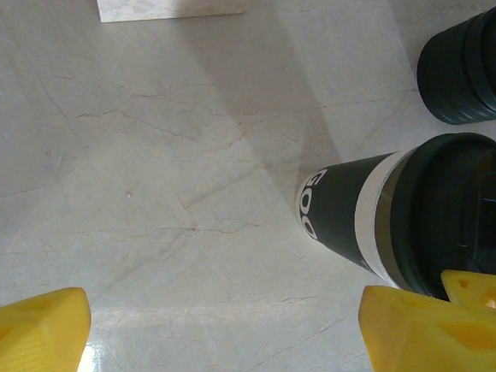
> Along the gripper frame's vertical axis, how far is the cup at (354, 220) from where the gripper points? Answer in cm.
down by 3 cm
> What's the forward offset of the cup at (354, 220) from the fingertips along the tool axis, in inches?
about 3 in
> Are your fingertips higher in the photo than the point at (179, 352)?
yes
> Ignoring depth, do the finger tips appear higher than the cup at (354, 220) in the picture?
no
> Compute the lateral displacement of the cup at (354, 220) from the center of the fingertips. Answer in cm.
right by 7 cm
